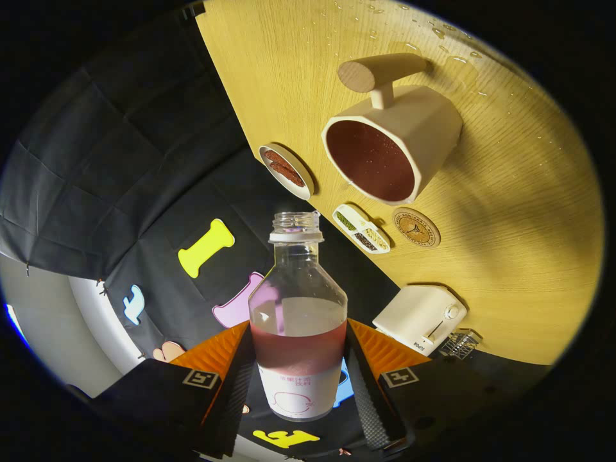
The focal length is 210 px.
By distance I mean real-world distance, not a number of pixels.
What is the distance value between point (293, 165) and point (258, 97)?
217 mm

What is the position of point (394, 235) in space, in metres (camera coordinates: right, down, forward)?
(0.189, 0.011, 0.431)

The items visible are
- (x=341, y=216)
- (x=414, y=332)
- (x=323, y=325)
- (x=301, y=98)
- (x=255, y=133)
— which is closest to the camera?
(x=323, y=325)

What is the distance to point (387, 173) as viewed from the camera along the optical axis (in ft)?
0.55

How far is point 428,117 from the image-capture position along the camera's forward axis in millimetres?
102

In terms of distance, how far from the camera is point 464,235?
0.24 m

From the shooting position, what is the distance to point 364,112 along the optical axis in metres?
0.10

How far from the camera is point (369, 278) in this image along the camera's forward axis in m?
0.73

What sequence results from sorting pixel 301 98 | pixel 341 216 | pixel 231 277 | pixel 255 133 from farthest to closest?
1. pixel 231 277
2. pixel 255 133
3. pixel 341 216
4. pixel 301 98

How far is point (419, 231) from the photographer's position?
339mm

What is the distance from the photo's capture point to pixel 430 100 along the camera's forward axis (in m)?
0.11

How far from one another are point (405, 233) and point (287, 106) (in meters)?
0.37

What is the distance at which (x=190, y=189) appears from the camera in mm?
995

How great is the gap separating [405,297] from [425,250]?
18.1 centimetres

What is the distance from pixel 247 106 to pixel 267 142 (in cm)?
15.2

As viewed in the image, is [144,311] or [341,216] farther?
[144,311]

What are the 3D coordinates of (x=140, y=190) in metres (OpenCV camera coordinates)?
(-0.833, -0.246, 0.786)

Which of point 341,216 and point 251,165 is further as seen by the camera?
point 251,165

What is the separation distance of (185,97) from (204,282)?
0.93 metres

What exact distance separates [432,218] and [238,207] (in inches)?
31.62

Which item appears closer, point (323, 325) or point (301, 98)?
point (323, 325)

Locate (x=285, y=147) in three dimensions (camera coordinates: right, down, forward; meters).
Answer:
(-0.059, -0.252, 0.514)

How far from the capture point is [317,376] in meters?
0.10
